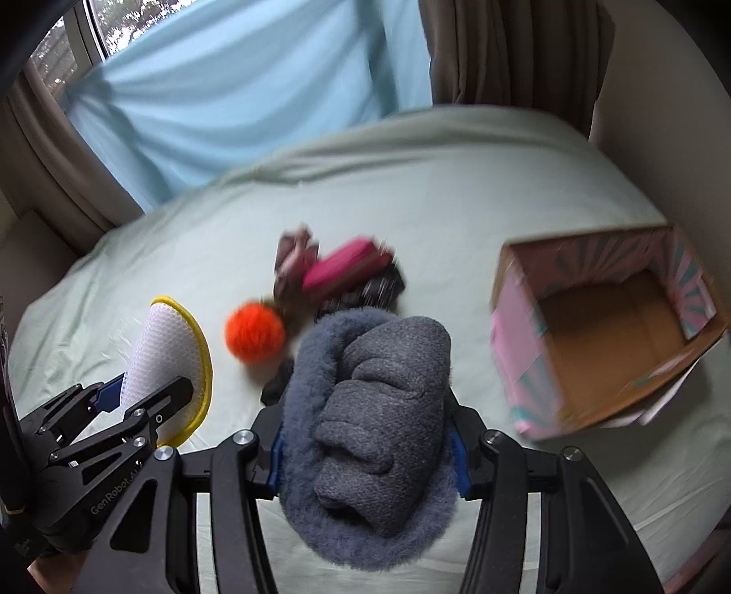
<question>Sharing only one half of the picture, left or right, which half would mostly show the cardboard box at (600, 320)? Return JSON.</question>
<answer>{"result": "right"}</answer>
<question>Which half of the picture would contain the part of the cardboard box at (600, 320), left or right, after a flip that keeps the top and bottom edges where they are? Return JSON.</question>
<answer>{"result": "left"}</answer>
